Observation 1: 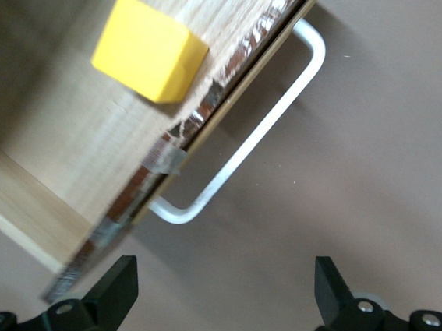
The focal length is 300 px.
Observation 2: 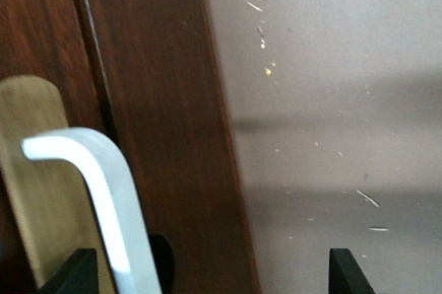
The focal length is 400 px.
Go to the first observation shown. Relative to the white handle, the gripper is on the left.
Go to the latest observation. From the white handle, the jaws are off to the right as seen in the photo.
